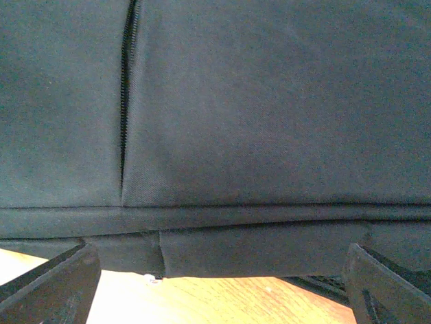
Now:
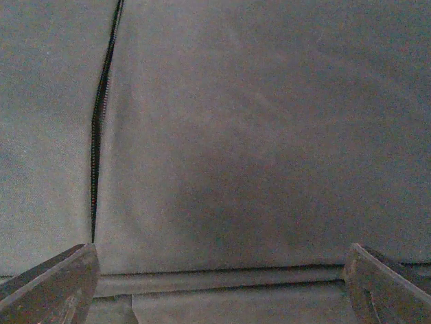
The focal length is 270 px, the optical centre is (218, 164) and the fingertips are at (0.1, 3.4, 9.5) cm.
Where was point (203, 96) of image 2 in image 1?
[233, 28]
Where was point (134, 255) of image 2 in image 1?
[164, 187]
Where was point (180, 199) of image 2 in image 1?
[212, 129]
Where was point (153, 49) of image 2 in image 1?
out of view
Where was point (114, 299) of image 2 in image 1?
[141, 235]
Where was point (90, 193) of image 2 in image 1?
[119, 121]
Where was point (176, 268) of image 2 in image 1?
[205, 201]
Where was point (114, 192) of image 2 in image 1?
[144, 119]
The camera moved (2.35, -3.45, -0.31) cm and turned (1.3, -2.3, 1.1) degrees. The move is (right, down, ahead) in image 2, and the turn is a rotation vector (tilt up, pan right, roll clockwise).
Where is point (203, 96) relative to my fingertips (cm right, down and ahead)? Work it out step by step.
Same point in image 1: (233, 28)
Lens distortion: small
With the camera's turn undone = (233, 28) rotated by (-1.3, 2.3, -1.1) degrees = (241, 35)
Parallax in y = 35 - 96 = -61 px
Pixels from centre = 35 - 164 = -129 px
Depth = (focal length · move down - pixels from centre · move ahead) / parallax = (270 · (-3.45) - (-129) · (-0.31)) / (-61) = (-931.5 - 39.99) / (-61) = -971.49 / (-61) = 15.9 cm
Right of the camera = (x - centre x) · depth / focal length = (203 - 218) · 15.9 / 270 = -0.9 cm
Down from the camera = (y - centre y) · depth / focal length = (96 - 164) · 15.9 / 270 = -4.0 cm
From the fingertips = (right, down, depth) - fingertips = (-0.9, -4.0, 15.9) - (0.1, 3.4, 9.5) = (-1.0, -7.4, 6.4) cm
Between the fingers? no
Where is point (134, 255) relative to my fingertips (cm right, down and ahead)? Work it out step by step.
Same point in image 1: (164, 187)
Lens distortion: small
With the camera's turn undone = (164, 187) rotated by (-1.3, 2.3, -1.1) degrees = (176, 194)
Parallax in y = 194 - 255 = -61 px
Pixels from centre = 194 - 164 = 30 px
Depth = (focal length · move down - pixels from centre · move ahead) / parallax = (270 · (-3.45) - 30 · (-0.31)) / (-61) = (-931.5 - (-9.3)) / (-61) = -922.2 / (-61) = 15.1 cm
Right of the camera = (x - centre x) · depth / focal length = (134 - 218) · 15.1 / 270 = -4.7 cm
Down from the camera = (y - centre y) · depth / focal length = (255 - 164) · 15.1 / 270 = 5.1 cm
From the fingertips = (right, down, depth) - fingertips = (-4.7, 5.1, 15.1) - (0.1, 3.4, 9.5) = (-4.8, 1.7, 5.6) cm
Between the fingers? no
